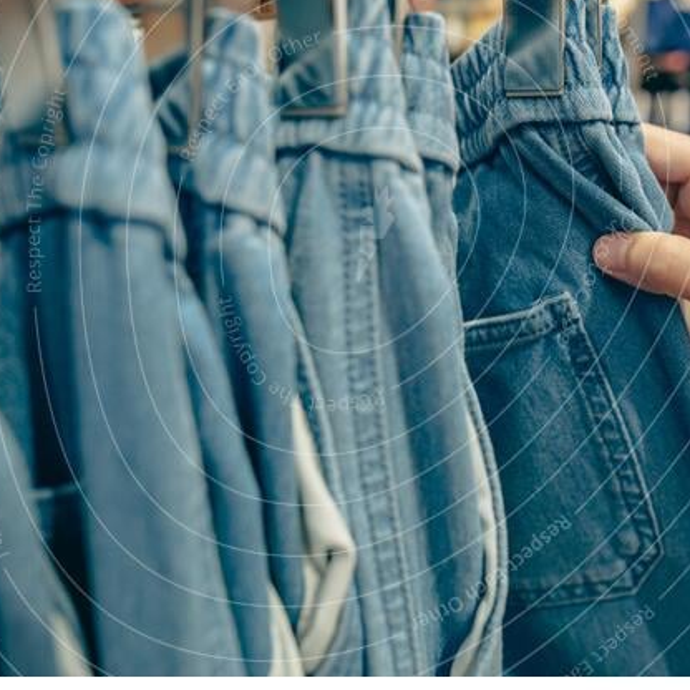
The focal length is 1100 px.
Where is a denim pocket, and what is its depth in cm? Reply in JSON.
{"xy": [563, 458], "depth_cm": 42.6}
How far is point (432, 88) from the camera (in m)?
0.40
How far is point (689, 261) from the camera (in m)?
0.41
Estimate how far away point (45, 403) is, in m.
0.34
